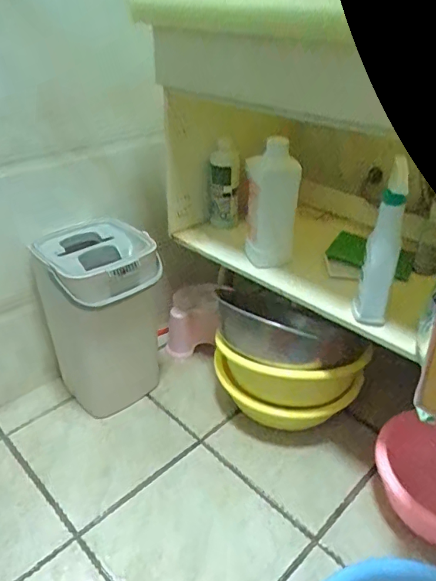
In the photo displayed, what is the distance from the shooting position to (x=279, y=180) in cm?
79.4

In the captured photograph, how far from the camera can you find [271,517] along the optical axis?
0.839 m

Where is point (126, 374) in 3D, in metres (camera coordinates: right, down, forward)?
(-0.209, 0.192, 1.049)

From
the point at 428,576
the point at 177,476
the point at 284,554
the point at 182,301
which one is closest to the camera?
the point at 428,576

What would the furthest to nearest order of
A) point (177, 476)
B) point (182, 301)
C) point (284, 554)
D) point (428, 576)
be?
point (182, 301) > point (177, 476) > point (284, 554) > point (428, 576)

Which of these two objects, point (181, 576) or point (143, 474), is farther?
point (143, 474)

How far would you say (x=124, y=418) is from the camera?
3.346 ft

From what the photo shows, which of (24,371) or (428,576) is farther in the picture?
(24,371)

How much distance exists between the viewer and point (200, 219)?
102.5 cm

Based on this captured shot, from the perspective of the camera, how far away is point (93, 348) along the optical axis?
0.988 meters

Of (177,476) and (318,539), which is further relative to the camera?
(177,476)

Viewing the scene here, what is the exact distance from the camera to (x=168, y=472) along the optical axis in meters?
0.907

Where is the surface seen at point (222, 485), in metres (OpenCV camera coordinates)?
(0.010, 0.376, 0.885)

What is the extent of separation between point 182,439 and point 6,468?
35.3 cm

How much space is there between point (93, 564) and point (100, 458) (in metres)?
0.208

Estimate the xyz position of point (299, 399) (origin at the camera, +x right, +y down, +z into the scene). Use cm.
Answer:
(16.9, 22.7, 95.7)

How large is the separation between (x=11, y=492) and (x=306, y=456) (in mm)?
581

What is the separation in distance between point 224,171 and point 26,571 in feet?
2.652

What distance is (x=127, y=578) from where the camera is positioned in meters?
0.754

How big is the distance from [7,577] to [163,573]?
0.250 m

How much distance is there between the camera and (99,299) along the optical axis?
0.843 meters

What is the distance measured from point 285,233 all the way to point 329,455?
46.6cm

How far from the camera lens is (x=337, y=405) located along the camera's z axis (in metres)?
0.954
